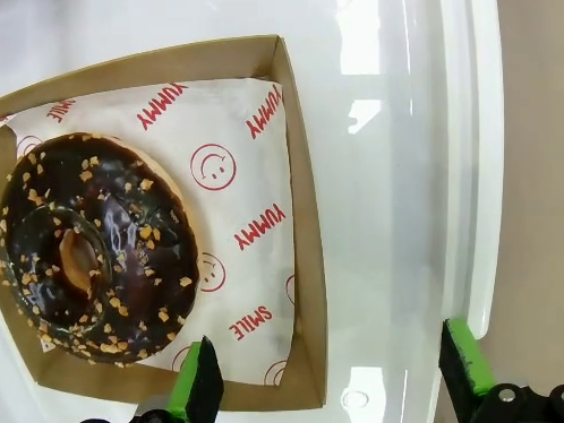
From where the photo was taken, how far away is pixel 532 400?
0.280 ft

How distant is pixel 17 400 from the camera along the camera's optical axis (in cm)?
20.9

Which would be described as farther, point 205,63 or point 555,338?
point 555,338

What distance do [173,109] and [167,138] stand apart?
11 mm

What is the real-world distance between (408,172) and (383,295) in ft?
0.169

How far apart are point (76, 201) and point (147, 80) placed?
50mm

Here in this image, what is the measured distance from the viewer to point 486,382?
3.75 inches

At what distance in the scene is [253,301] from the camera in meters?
0.160

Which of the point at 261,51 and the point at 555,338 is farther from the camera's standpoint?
the point at 555,338

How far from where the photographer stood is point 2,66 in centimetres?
14.0

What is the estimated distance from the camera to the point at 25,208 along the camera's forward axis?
0.134 meters

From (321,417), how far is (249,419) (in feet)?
0.113

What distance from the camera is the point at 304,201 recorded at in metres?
0.142

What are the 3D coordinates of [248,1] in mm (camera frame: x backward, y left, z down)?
(-131, 12, -74)

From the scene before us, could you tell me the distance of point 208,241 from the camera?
15.2 centimetres

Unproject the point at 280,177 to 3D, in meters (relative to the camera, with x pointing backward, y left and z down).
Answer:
(-0.146, 0.001, -0.012)

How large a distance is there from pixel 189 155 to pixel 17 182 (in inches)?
2.70

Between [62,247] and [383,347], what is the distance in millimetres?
141

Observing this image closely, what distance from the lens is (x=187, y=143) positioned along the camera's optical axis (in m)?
0.145

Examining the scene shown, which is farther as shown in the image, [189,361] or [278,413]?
[278,413]

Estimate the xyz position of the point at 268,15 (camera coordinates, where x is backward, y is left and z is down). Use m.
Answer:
(-0.133, 0.005, -0.069)
